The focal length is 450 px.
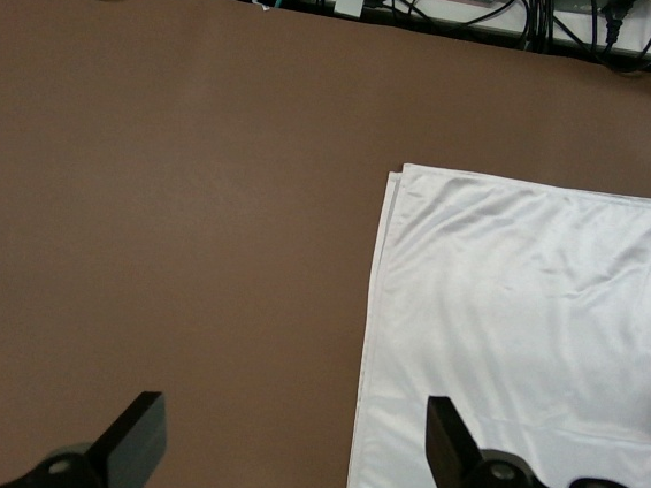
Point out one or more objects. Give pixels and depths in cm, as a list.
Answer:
- cloth [528, 335]: 64.0 cm

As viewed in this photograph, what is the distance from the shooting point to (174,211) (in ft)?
2.122

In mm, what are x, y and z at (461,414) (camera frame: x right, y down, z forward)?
(197, 247, 641)

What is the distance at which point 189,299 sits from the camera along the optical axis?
2.119 ft

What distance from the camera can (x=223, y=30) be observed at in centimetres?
64.8

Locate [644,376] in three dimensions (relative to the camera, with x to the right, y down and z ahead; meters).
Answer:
(0.462, 0.192, 0.639)

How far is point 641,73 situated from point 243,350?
0.702 meters

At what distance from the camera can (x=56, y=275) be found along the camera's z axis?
64.6cm

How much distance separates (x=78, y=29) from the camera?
649mm

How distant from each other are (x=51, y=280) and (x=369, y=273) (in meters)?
0.466

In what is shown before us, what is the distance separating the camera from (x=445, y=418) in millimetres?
131

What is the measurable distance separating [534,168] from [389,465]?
47.8 centimetres

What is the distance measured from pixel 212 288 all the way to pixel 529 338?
46.5 centimetres

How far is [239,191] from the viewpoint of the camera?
2.121ft

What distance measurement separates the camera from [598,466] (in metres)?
0.640
